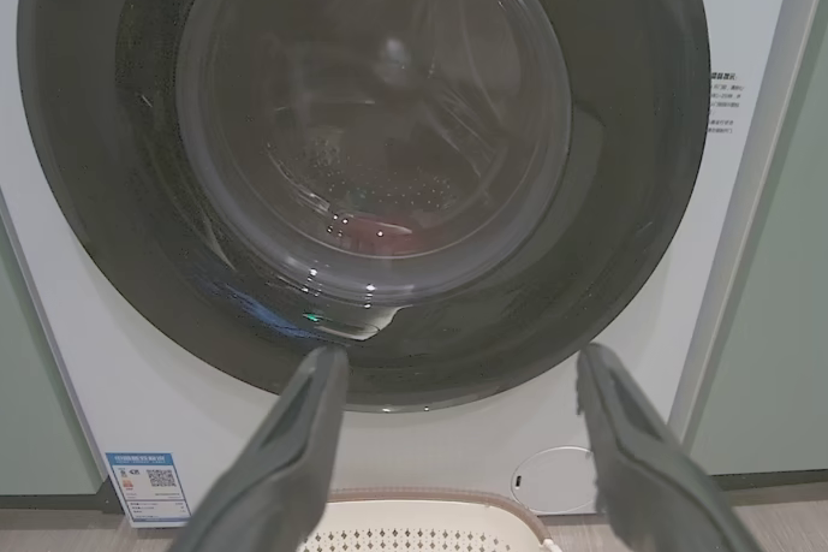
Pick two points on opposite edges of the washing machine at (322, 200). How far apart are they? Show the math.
Real size ≈ 59.3 cm
Endpoints: (1, 200), (728, 200)
Apparent size = 728 - 1 = 727 px
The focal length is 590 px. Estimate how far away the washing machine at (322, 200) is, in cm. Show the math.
Depth = focal length × real size / apparent size = 590 × 59.3 / 727 = 48.1 cm
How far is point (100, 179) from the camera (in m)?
0.426
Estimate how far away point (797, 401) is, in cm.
64.4
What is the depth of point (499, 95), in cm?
46.0
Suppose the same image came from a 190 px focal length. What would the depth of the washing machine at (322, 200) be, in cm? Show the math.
Depth = focal length × real size / apparent size = 190 × 59.3 / 727 = 15.5 cm
